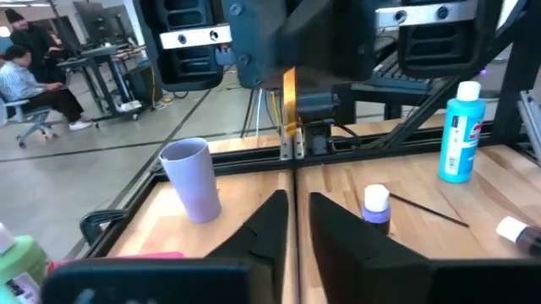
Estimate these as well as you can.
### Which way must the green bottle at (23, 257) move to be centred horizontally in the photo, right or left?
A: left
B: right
B

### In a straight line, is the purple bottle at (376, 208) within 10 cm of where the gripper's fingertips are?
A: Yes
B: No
B

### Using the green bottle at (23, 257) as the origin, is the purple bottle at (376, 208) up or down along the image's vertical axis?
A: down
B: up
B

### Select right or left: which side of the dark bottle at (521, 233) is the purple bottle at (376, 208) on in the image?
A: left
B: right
A

